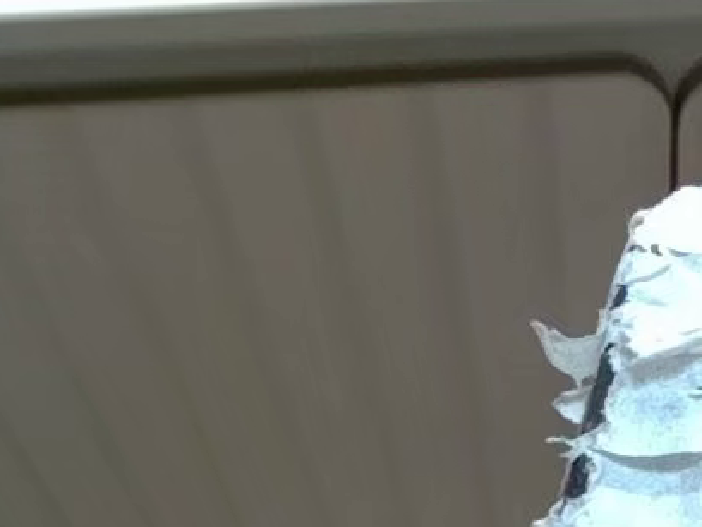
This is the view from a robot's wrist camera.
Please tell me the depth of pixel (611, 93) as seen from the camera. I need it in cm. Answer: The z-distance from the camera to pixel (611, 93) is 42.2 cm.
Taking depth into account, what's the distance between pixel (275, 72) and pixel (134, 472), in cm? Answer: The real-world distance between pixel (275, 72) and pixel (134, 472) is approximately 25.6 cm.
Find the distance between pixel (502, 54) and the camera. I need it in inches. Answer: Pixel (502, 54) has a depth from the camera of 17.0 in.
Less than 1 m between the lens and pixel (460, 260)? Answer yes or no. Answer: Yes.
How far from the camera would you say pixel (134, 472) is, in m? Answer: From the viewpoint of this photo, pixel (134, 472) is 0.614 m away.
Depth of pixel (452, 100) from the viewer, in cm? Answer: The camera sees pixel (452, 100) at a depth of 43.3 cm.
